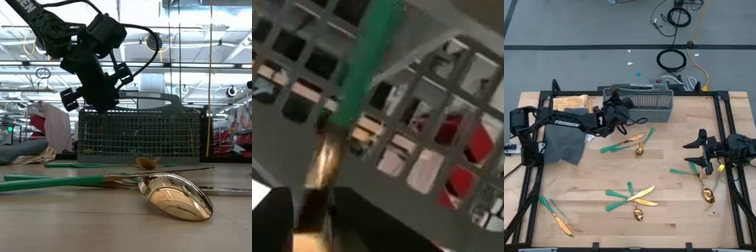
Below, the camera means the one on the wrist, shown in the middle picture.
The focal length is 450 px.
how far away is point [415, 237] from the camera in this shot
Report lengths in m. 0.078
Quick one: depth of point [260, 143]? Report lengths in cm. 13.5
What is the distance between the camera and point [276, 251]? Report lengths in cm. 6.8
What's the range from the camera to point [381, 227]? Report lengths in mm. 82
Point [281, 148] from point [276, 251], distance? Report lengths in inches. 2.8
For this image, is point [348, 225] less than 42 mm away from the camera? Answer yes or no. No
